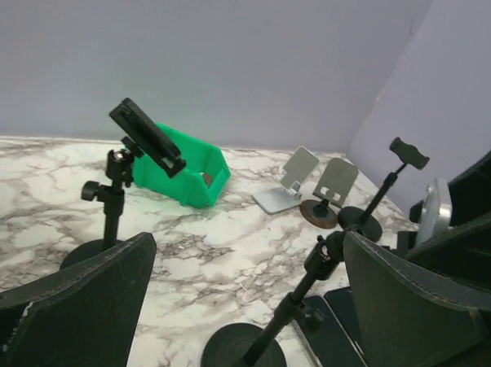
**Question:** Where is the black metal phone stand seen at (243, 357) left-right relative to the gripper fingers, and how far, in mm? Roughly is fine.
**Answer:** left 18 mm

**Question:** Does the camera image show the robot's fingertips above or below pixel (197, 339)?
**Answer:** above

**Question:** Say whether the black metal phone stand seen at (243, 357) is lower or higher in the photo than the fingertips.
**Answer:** lower

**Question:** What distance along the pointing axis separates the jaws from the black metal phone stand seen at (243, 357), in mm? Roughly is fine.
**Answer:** about 21 mm

